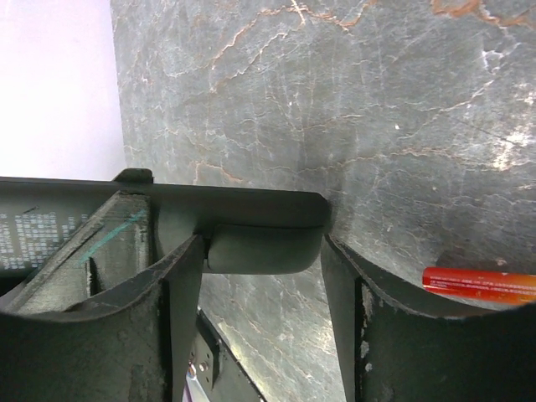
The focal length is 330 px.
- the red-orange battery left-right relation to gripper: right
